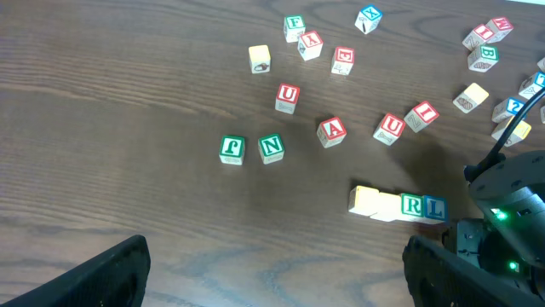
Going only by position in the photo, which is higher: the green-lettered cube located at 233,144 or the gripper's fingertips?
the green-lettered cube located at 233,144
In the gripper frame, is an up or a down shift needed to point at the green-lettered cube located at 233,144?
down
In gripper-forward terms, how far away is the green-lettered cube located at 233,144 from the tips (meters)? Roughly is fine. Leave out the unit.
0.27
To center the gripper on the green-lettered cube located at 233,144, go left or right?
left
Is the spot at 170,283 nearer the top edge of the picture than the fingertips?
no
